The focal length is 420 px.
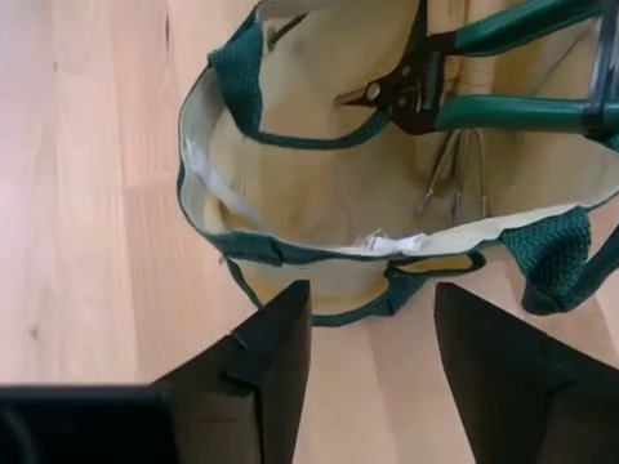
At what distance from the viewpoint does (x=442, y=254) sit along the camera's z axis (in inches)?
4.60

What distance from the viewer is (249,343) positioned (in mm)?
73

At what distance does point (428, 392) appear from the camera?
0.784ft

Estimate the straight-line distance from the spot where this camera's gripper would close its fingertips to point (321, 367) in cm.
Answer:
15.5

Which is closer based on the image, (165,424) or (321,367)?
(165,424)

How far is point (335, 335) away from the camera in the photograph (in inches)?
9.99

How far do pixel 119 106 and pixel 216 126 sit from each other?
205mm

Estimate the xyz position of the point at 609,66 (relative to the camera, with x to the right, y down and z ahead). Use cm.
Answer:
(10.2, -5.6, 13.4)

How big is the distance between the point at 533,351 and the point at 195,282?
0.23m

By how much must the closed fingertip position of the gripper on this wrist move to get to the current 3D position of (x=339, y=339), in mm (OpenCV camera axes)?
(0, 47, 145)

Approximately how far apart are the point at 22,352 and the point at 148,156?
14.7 cm

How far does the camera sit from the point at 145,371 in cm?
26.1

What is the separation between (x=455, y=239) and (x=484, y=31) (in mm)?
98

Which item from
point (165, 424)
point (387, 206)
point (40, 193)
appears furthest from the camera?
point (40, 193)

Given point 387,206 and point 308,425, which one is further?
point 387,206

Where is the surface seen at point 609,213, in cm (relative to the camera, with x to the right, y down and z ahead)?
(19.2, -1.2, 25.4)

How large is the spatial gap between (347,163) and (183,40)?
167mm

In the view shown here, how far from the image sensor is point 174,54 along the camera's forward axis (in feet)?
1.05

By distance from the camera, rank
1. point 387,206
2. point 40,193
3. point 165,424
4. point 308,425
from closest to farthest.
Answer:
point 165,424 → point 308,425 → point 387,206 → point 40,193

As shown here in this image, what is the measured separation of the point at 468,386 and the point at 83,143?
311mm

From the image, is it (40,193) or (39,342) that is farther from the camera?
(40,193)

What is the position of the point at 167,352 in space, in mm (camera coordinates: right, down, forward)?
(-87, 74, 262)

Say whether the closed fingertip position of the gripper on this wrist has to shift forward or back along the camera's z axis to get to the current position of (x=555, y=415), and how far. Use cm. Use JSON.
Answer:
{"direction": "back", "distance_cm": 5.3}

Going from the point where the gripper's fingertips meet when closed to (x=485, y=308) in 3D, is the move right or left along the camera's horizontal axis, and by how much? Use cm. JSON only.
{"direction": "right", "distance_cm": 1.9}

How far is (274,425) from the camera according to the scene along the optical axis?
7.0 centimetres

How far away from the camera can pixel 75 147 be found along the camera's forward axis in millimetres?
308

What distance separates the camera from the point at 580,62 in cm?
15.2
